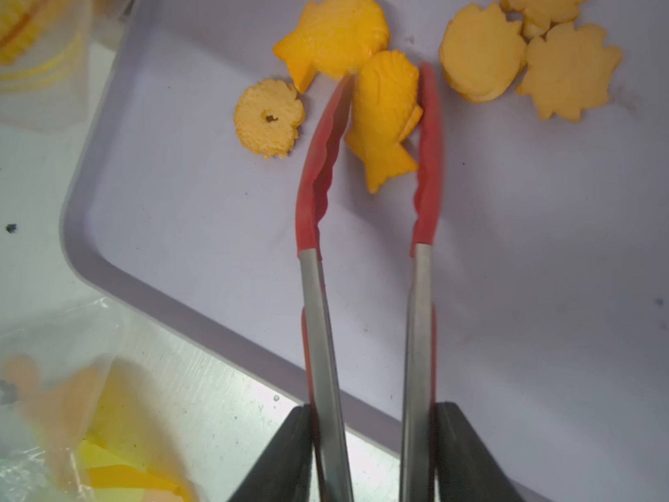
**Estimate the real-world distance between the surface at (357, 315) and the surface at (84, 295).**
about 17.6 centimetres

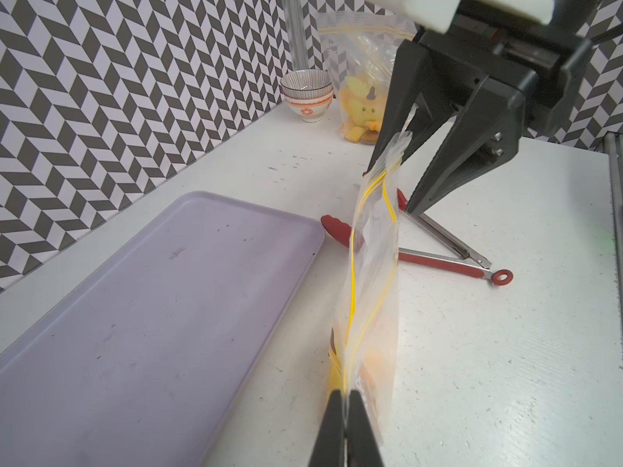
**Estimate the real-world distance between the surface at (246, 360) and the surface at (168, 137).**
about 45.7 centimetres

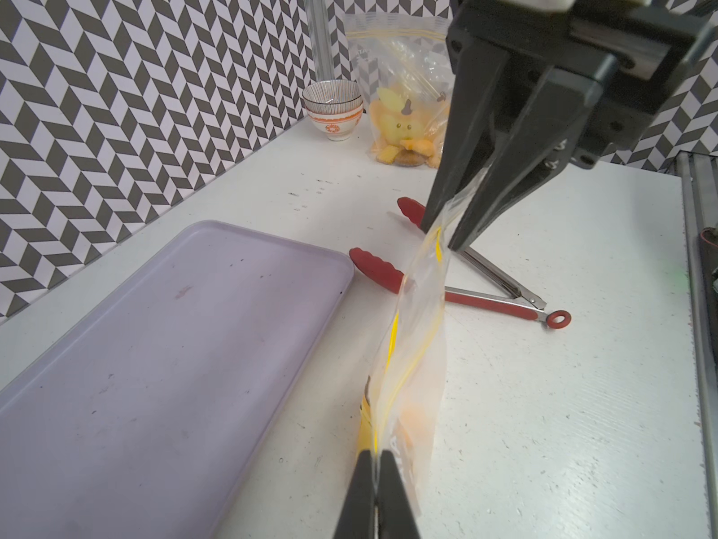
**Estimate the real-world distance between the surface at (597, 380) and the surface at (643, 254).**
about 18.9 centimetres

